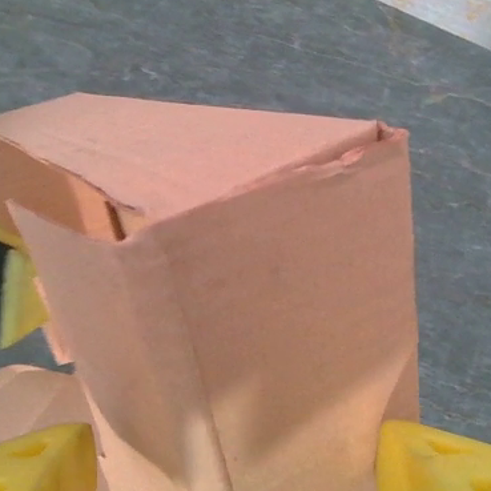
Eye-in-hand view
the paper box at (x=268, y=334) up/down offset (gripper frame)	Up by 2.9 centimetres.
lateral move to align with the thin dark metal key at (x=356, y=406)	Not in view.
